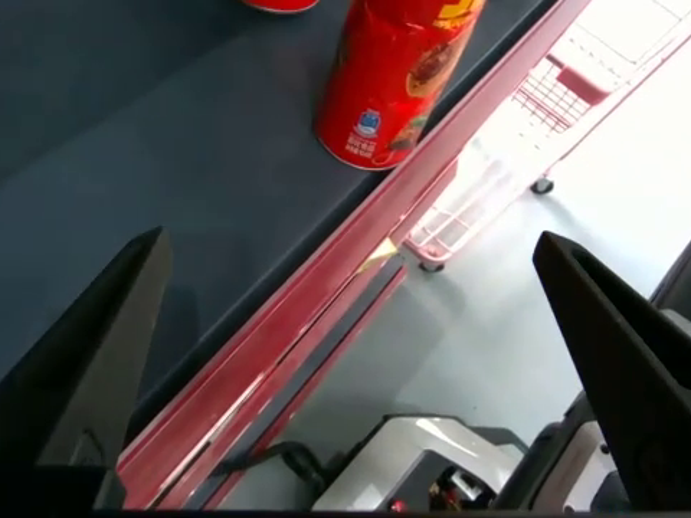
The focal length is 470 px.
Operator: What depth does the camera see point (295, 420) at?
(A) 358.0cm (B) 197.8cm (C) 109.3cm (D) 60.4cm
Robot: (C) 109.3cm
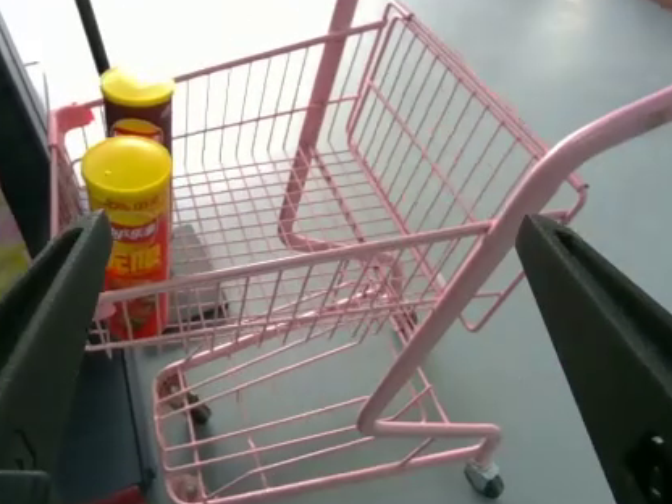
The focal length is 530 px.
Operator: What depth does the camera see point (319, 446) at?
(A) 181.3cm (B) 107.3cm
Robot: (B) 107.3cm
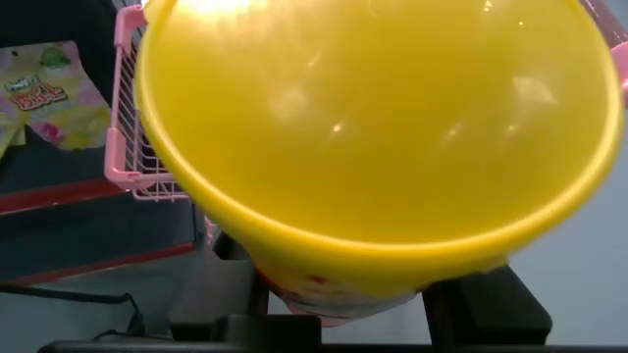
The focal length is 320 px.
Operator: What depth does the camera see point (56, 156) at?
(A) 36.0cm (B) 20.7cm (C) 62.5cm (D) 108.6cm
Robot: (C) 62.5cm
